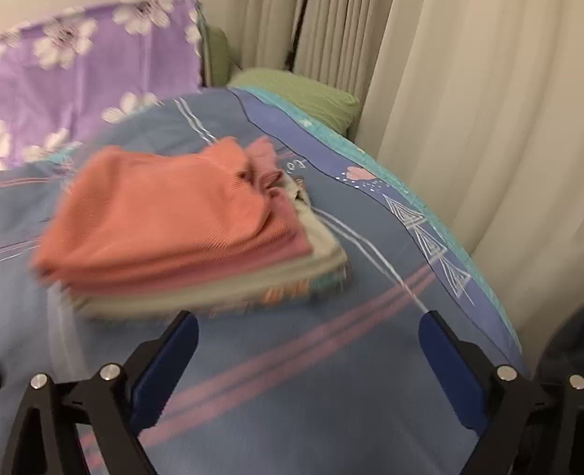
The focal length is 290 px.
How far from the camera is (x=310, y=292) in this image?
0.705 ft

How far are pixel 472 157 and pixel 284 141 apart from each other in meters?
0.45

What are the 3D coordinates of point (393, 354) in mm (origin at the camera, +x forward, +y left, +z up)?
(192, -75, -88)

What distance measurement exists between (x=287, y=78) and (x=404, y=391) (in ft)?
2.67

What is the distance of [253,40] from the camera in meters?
1.01

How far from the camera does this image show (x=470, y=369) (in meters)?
0.07

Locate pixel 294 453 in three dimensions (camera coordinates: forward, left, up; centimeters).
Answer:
(12.6, 0.1, -12.0)

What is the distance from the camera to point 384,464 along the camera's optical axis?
0.12 meters

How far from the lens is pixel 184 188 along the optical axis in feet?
0.71

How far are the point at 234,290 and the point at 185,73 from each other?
3.217 ft

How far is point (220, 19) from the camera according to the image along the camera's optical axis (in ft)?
3.40

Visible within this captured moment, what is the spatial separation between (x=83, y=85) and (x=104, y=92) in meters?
0.09

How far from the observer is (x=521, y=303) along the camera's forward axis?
55.4 centimetres

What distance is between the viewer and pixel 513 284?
0.57 meters

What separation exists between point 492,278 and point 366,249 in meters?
0.57

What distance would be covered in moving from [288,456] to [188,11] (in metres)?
1.27

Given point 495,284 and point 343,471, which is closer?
point 343,471

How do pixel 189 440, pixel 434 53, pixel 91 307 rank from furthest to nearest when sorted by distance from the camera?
1. pixel 434 53
2. pixel 91 307
3. pixel 189 440

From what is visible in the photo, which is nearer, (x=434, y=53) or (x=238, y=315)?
(x=238, y=315)

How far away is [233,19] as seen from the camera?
1.04 metres

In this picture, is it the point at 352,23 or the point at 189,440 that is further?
the point at 352,23

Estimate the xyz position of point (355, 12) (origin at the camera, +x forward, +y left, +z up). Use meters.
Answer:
(0.631, -0.175, 0.660)

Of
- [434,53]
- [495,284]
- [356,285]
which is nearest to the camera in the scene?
[356,285]
